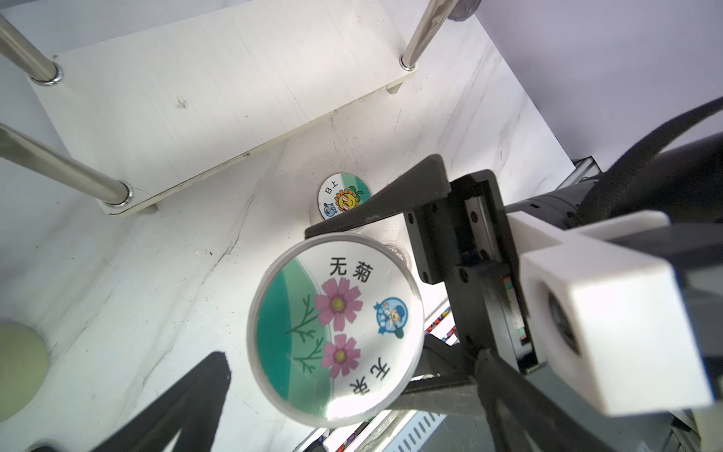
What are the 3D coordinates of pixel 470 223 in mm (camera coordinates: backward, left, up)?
(-147, -67, -1)

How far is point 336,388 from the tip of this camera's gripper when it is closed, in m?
0.029

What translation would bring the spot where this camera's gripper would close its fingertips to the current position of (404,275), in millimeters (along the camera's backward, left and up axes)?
(-28, -24, 26)

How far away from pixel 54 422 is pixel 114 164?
0.287 meters

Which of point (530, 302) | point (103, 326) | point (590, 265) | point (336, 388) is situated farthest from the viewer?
point (103, 326)

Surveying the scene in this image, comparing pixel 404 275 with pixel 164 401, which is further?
pixel 404 275

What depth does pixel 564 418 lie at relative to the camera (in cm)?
6.4

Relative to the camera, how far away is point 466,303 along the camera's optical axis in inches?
5.58

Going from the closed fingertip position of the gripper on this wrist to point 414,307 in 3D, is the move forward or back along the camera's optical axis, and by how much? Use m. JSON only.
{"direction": "forward", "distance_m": 0.028}

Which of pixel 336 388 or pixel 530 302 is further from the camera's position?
pixel 336 388

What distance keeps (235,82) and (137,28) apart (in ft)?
0.666

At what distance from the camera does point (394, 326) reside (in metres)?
0.121

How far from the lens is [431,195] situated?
0.412ft

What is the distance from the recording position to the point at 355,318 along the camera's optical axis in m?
0.118

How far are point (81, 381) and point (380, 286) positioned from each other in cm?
41.5

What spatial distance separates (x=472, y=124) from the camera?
546mm

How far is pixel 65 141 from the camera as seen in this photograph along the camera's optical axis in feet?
0.947

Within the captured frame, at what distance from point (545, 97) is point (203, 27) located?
0.724 m

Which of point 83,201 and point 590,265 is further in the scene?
point 83,201

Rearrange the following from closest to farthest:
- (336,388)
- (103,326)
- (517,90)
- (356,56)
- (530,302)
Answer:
(530,302)
(336,388)
(103,326)
(356,56)
(517,90)

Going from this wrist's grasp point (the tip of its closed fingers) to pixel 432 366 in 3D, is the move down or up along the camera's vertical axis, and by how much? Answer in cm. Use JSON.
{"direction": "down", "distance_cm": 3.7}

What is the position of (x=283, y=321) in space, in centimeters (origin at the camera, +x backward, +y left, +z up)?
(-11.3, 3.2, -4.1)

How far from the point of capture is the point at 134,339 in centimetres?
32.5

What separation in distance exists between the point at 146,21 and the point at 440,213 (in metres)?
0.541

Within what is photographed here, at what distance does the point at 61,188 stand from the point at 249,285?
268 millimetres

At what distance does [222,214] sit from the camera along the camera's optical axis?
1.249ft

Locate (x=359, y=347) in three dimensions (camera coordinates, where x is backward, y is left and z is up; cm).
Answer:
(-11.8, -0.2, -5.4)
